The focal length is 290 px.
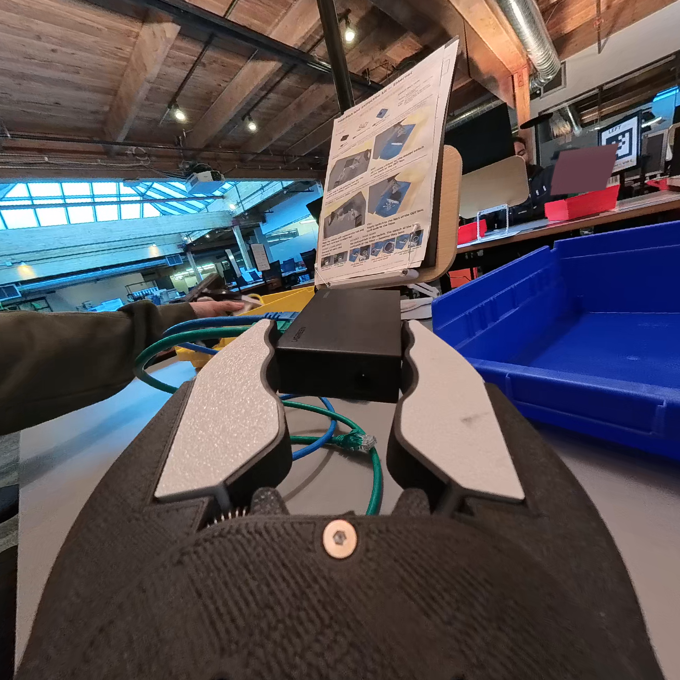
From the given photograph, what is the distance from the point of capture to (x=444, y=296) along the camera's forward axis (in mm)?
264

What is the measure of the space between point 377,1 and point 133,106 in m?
3.24

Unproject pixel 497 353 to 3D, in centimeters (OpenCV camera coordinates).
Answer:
(17.0, 1.5, 30.7)

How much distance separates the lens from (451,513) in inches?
2.54

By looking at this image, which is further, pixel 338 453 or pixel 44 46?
pixel 44 46

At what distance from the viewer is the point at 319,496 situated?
0.21 meters

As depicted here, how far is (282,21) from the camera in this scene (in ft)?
10.50

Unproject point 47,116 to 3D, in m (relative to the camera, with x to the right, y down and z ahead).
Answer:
(-3.731, -2.854, 3.641)

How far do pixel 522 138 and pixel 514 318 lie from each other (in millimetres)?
6387

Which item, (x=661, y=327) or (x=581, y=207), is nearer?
(x=661, y=327)

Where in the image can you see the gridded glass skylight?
(73, 202)

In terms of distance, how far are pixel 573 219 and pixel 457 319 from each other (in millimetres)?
1633

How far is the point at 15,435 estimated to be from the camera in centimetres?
273.3

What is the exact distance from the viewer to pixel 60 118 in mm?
3747

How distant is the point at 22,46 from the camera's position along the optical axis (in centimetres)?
272.3

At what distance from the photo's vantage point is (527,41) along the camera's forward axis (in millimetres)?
3458

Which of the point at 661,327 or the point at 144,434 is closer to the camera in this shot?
the point at 144,434

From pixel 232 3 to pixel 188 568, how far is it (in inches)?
179.28
